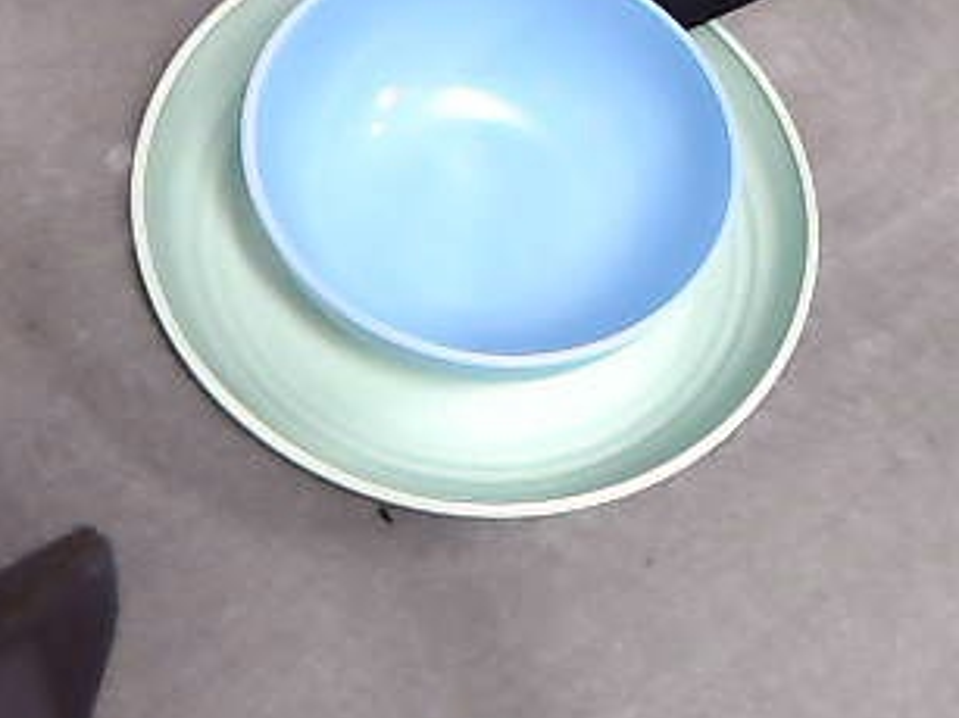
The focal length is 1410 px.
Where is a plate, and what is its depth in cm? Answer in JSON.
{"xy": [417, 435], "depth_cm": 39.3}
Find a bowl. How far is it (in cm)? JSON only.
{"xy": [485, 138], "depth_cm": 44.6}
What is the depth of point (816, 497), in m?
0.419
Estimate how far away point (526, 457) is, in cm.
39.5
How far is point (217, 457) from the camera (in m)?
0.384
